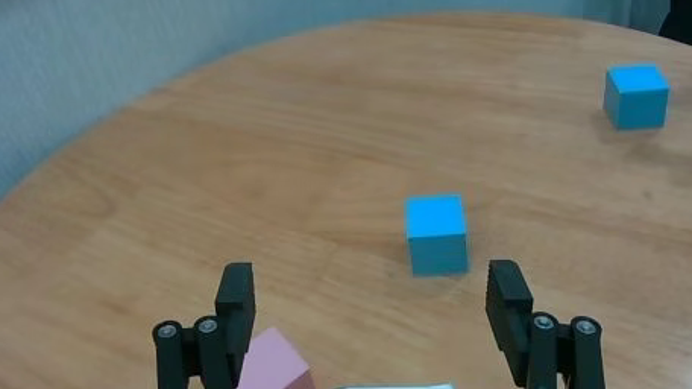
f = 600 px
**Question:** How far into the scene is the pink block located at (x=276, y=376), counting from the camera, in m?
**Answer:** 0.252

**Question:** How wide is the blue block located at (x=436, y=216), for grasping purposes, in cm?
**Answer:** 3.0

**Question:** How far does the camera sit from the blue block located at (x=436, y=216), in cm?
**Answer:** 31.5

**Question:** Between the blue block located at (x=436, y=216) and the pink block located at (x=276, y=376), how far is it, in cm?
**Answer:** 11.6

